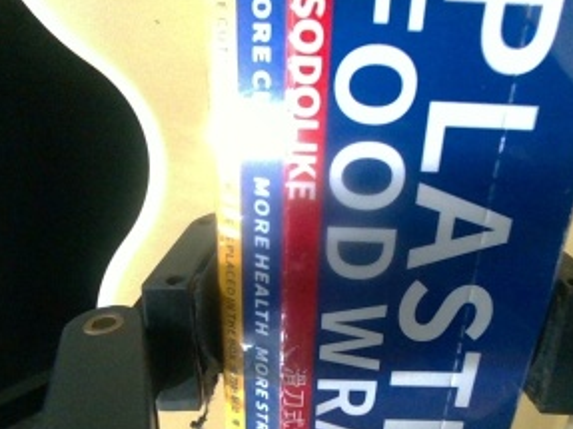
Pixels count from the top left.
The spot at (264, 108) is how far from the camera (cm)? Return JSON.
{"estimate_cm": 6.4}

Please tell me the depth of the spot at (398, 138) as seen from the camera. [cm] Return JSON.
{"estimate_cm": 6.4}

Let me know the depth of the spot at (406, 140). [cm] Return JSON.
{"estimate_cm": 6.4}

how far is the spot at (398, 138) from the spot at (492, 102) in real life
[cm] Return JSON.
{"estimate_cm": 1.4}

Checking: how far is the spot at (264, 108) from the spot at (504, 98) (cm)? Return JSON.
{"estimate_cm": 3.4}

Is the separation between the spot at (152, 308) and the camera under 3 centimetres? Return JSON.
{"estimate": false}

how far away is the spot at (406, 140) from the spot at (152, 308)
[cm] Return JSON.
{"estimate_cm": 5.0}

